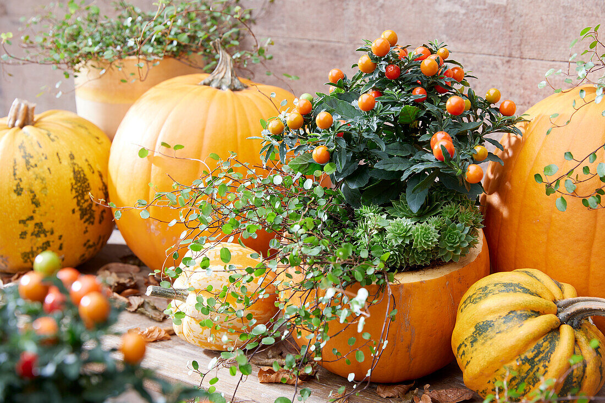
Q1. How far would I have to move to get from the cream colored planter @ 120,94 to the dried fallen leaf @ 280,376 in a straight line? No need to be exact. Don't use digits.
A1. Seventeen inches.

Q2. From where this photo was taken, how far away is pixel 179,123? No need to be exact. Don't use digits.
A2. Twenty-seven inches.

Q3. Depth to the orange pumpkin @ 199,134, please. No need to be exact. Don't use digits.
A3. Twenty-seven inches.

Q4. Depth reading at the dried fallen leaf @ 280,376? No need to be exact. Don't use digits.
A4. Twenty-two inches.

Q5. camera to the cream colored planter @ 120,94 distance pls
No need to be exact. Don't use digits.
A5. Thirty-two inches.

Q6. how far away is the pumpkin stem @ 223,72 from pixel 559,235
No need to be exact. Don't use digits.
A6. Fifteen inches.

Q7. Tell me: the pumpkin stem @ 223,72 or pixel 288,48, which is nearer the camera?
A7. The pumpkin stem @ 223,72.

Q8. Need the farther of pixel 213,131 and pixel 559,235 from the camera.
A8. Pixel 213,131.

